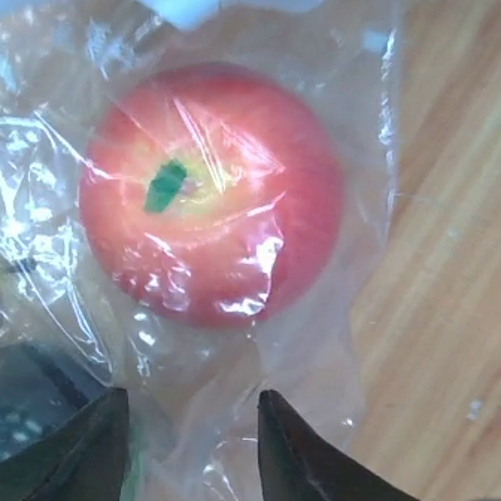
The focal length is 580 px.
The left/right gap between the gripper fingers and the apple at <209, 191> measures 0.4 centimetres right.
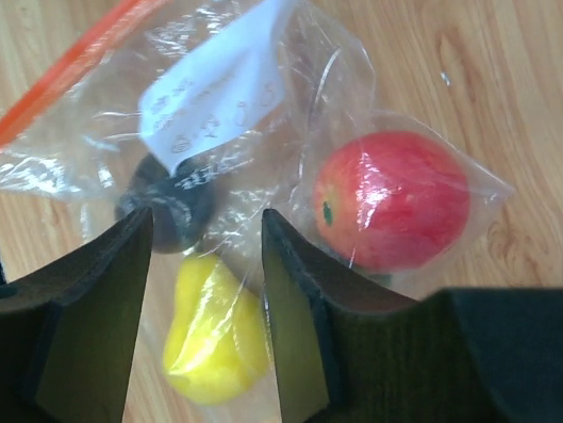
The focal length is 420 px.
The left/right gap between the gripper fingers and the red apple at <392, 199> measures 9.0 centimetres right.
